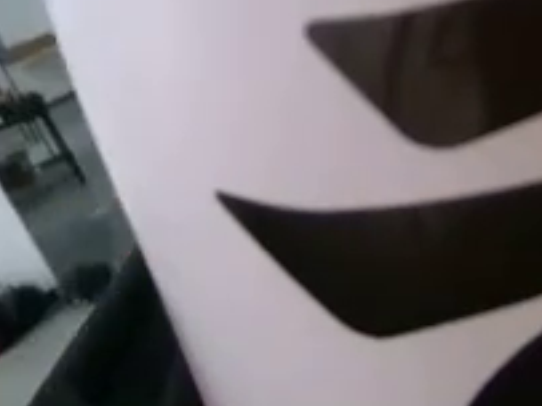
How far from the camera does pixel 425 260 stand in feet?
0.177

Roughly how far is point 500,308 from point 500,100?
1.5 centimetres

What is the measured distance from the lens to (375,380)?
0.062 metres

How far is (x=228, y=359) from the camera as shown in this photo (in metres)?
0.069

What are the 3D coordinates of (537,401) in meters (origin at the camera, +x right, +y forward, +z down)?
(0.019, 0.059, 0.014)

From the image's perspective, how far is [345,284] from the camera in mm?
57

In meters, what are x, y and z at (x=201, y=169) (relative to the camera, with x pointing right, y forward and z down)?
(-0.004, 0.057, -0.002)

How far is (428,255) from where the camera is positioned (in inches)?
2.11

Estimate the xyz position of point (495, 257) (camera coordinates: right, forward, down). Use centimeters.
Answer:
(1.4, 5.3, 0.3)

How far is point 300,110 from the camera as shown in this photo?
0.051 meters

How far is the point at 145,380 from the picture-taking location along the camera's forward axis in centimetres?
8.6

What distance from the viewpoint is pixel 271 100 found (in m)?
0.051

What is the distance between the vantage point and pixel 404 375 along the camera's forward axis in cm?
6.1
